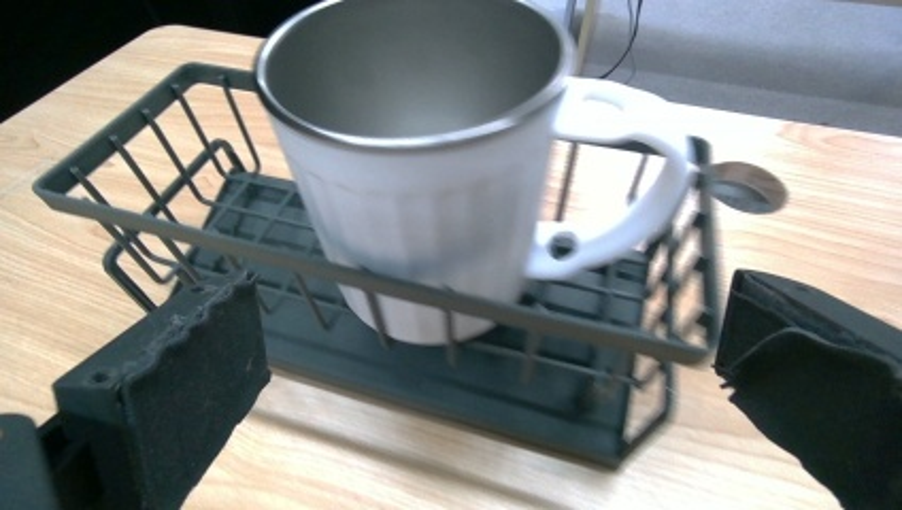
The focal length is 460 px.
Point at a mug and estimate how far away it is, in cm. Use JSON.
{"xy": [424, 96], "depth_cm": 17.1}
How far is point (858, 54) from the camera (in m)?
1.657
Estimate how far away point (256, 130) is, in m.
0.360
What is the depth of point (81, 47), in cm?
104.7
